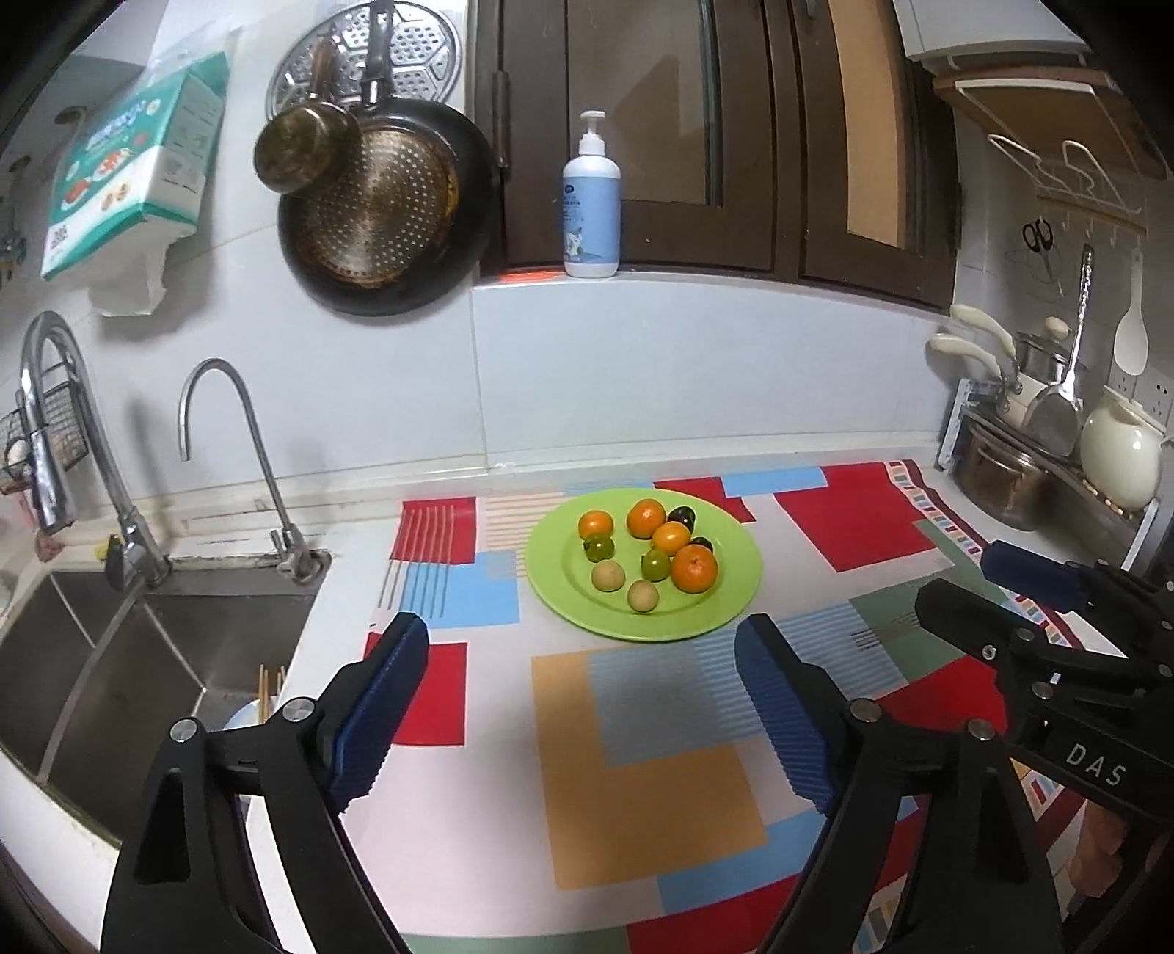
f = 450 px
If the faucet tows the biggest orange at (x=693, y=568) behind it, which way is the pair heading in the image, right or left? left
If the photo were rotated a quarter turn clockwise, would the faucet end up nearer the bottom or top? top
